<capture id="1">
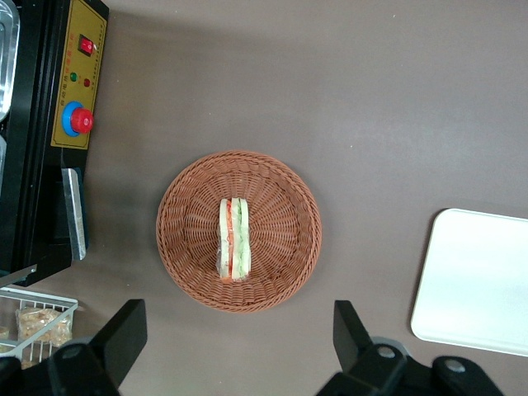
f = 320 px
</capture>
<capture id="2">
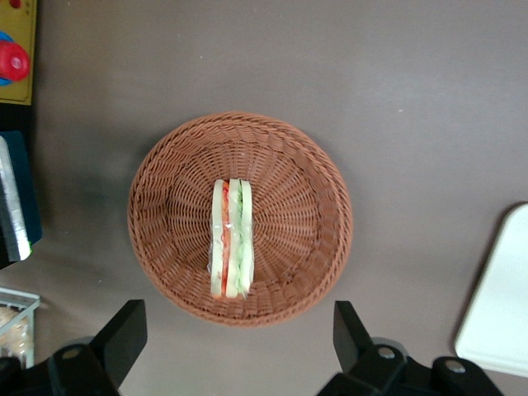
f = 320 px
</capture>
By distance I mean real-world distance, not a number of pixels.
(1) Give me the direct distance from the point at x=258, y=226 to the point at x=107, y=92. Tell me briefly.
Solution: approx 27.5 centimetres
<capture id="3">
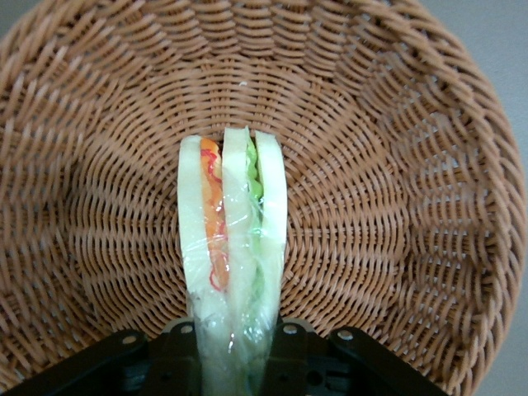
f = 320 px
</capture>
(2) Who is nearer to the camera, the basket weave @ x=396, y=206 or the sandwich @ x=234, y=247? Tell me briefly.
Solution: The sandwich, I think.
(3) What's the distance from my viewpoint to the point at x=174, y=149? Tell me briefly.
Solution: Depth: 19.2 centimetres.
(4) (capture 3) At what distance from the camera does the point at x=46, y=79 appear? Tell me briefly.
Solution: Somewhere near 16.2 centimetres.
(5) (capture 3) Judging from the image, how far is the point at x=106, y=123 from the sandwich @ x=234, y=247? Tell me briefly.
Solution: Around 12.2 centimetres.
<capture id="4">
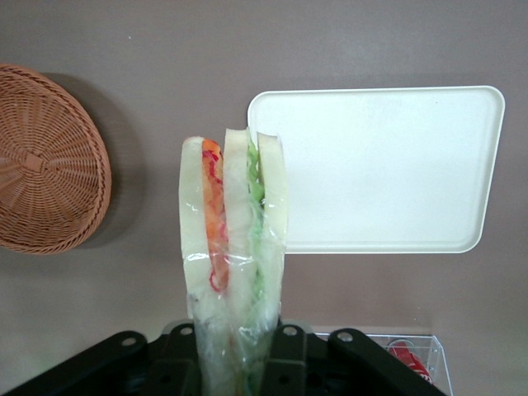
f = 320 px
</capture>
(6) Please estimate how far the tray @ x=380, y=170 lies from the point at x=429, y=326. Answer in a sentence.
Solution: They're about 31.4 centimetres apart.
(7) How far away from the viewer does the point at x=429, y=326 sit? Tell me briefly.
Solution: Around 58.4 centimetres.
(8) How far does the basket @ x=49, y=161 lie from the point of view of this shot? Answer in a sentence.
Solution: I'd estimate 51.7 centimetres.
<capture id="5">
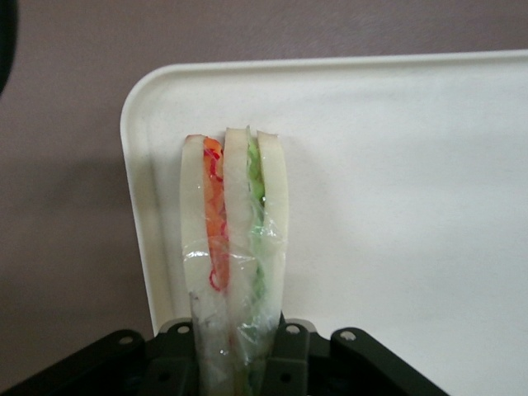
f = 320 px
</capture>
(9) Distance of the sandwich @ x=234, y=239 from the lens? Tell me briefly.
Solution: Estimated at 13.9 centimetres.
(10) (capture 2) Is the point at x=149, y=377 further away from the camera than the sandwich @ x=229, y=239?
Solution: Yes
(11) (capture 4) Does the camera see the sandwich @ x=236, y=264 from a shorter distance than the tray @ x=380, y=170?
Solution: Yes
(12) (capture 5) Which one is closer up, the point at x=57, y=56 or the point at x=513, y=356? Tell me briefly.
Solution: the point at x=57, y=56
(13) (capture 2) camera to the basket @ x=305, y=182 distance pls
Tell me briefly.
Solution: 43.9 centimetres or so.
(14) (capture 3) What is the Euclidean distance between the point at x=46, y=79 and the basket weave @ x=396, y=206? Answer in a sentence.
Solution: It's about 20.5 centimetres.
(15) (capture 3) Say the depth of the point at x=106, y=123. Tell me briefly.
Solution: Approximately 19.6 centimetres.
